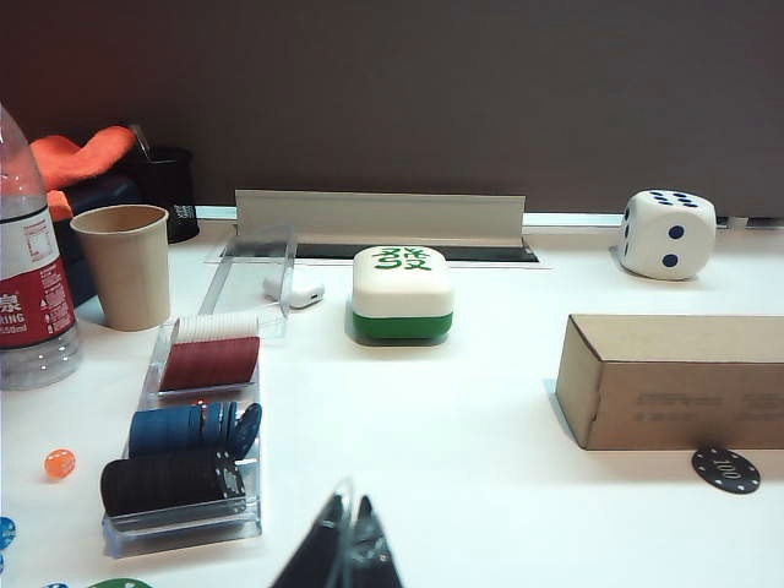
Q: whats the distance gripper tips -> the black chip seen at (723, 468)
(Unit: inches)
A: 13.1
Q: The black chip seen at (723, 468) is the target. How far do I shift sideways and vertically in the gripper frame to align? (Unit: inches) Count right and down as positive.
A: (8.1, 7.1)
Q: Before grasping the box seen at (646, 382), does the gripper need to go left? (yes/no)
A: no
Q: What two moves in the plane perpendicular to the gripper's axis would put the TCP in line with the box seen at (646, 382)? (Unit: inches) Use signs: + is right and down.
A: (6.1, 5.2)
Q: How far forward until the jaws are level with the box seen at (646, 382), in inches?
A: 8.2
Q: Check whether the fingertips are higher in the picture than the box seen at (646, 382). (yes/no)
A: no
